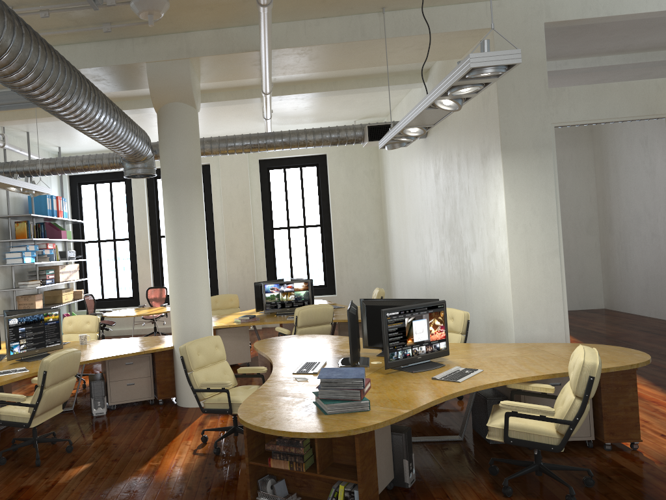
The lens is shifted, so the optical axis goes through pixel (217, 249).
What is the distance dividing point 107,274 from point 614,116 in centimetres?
1580

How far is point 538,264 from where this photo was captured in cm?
637

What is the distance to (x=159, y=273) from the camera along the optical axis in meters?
14.0

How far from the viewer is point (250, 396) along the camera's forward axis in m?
4.46

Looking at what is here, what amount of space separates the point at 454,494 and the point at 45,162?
8585mm

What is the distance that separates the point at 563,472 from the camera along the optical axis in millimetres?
4430

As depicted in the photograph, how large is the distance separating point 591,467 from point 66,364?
4.52m

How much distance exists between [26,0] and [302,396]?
4504 mm

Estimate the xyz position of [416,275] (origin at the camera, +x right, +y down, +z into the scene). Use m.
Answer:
(3.63, 0.47, 10.53)

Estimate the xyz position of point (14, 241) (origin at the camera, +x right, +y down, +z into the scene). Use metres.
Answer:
(-3.82, -0.15, 10.84)

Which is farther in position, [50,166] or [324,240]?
[324,240]

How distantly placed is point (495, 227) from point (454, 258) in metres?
1.61

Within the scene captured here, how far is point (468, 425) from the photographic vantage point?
567cm

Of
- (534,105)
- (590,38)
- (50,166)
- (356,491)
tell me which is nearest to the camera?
(356,491)

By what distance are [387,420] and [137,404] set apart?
14.2ft

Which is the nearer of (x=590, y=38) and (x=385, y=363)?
(x=385, y=363)

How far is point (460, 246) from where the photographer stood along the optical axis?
26.2 feet

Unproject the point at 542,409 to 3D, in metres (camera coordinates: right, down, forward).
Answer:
(2.20, 1.08, 3.91)

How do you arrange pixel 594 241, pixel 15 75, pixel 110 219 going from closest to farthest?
1. pixel 15 75
2. pixel 594 241
3. pixel 110 219

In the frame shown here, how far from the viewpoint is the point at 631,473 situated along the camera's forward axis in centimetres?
434

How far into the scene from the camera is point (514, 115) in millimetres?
6379

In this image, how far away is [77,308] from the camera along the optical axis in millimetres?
14122

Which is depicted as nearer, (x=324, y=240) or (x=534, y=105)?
(x=534, y=105)
